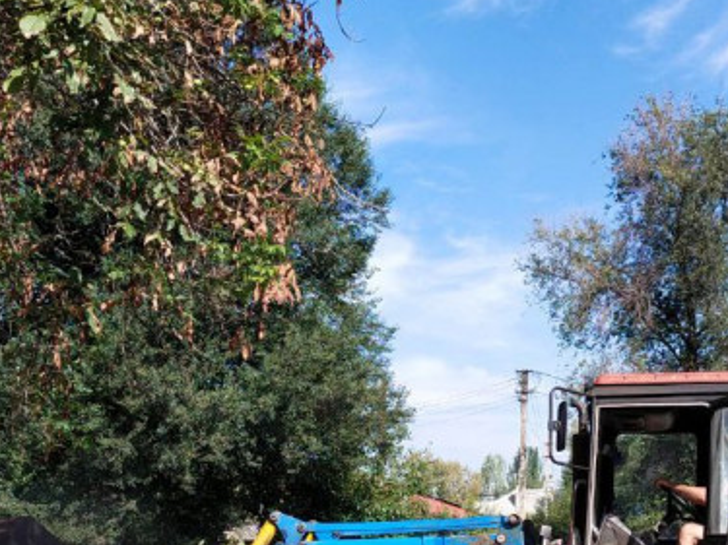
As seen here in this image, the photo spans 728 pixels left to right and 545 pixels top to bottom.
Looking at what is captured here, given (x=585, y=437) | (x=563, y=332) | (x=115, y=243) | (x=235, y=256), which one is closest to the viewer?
(x=585, y=437)

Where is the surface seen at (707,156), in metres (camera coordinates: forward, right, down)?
(26.09, 7.13, -2.44)

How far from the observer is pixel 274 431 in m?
21.4

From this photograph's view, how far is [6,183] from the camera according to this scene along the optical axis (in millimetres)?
10427

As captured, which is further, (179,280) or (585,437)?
(179,280)

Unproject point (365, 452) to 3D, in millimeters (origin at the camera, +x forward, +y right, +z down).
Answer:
(22277, 41, 3144)

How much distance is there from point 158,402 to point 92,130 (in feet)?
41.1

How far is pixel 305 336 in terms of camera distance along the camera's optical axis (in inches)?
864

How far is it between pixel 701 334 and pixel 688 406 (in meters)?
19.5

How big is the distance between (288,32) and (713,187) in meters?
18.5

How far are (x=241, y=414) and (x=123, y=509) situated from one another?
250 cm

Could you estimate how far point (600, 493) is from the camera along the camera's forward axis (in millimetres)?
7482

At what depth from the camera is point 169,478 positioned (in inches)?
842

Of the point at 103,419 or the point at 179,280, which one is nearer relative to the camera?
the point at 179,280

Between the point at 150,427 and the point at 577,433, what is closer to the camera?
the point at 577,433

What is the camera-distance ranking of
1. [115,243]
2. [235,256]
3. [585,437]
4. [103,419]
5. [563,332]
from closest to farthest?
[585,437], [235,256], [115,243], [103,419], [563,332]

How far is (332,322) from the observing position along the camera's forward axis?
23.4 meters

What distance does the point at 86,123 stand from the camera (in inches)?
339

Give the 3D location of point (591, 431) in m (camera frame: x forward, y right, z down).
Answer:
(7.32, 1.32, 0.93)

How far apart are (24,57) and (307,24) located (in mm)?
2136

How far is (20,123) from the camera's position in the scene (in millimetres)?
10137

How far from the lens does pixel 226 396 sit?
20.9m

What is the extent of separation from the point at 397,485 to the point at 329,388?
8.55 feet
